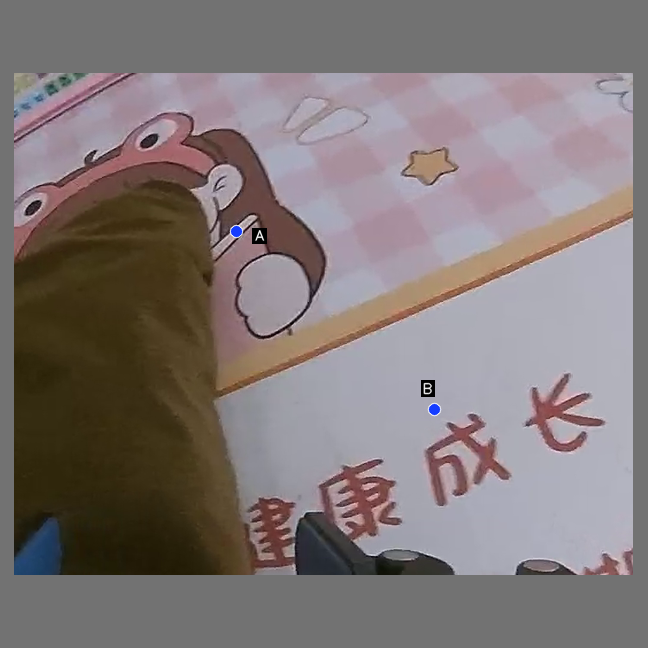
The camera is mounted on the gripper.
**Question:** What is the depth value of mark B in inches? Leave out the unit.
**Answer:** 8.6

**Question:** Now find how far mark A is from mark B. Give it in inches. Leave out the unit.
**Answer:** 5.3

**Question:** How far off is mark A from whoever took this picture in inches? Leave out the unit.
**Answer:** 11.8

